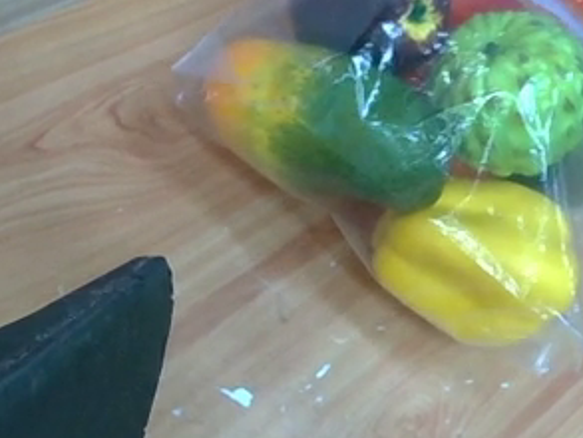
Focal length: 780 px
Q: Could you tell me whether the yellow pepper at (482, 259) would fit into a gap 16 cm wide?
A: Yes.
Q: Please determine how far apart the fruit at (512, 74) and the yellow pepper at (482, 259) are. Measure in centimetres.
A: Roughly 8.1 cm.
